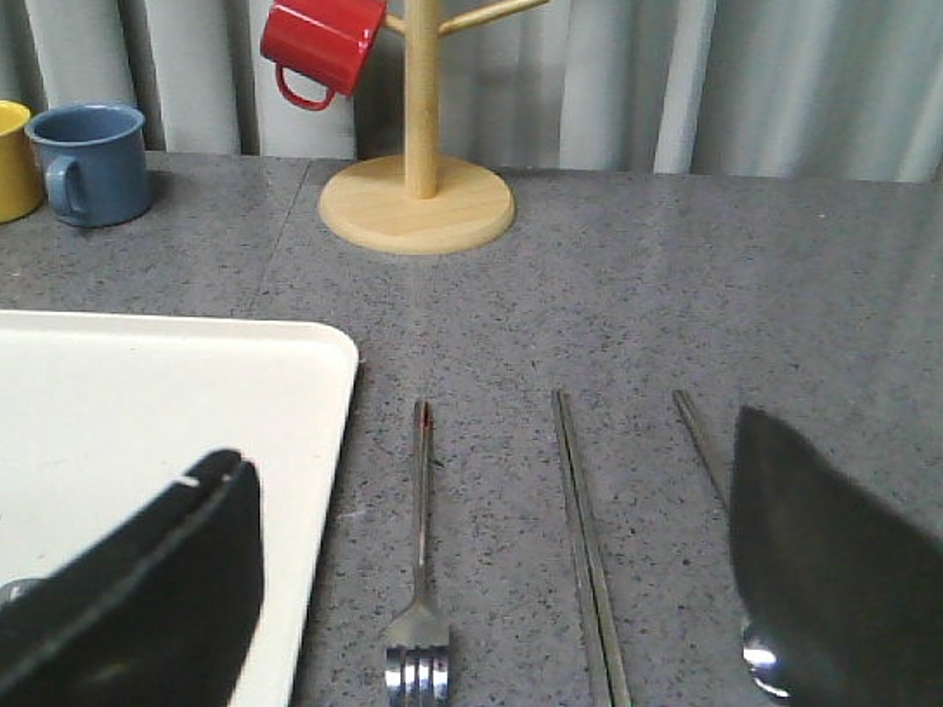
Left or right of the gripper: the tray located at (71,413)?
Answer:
left
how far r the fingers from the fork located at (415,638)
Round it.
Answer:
25cm
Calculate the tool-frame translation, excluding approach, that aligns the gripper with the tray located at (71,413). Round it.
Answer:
left: 22cm, down: 15cm
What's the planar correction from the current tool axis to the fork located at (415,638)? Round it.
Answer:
left: 3cm, down: 19cm
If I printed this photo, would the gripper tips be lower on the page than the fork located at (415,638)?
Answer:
no
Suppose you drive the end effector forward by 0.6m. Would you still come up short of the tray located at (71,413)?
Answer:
no
